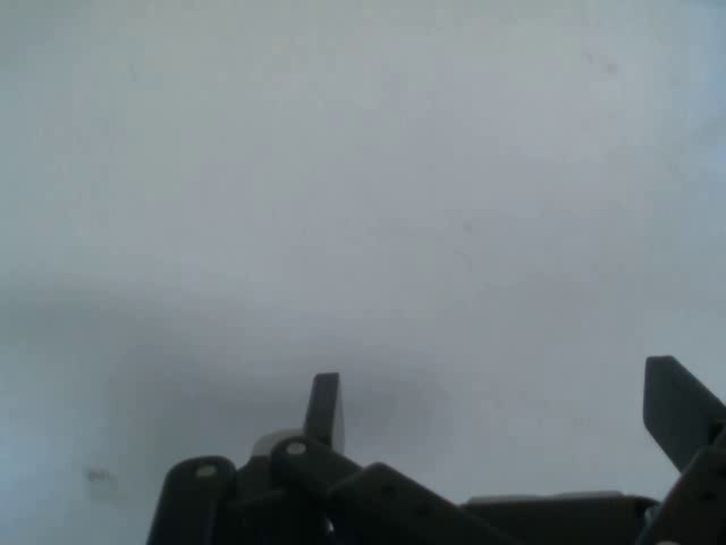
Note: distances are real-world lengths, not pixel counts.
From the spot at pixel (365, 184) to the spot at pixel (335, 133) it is one inch.
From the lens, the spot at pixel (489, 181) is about eleven inches away.
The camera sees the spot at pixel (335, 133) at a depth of ten inches.
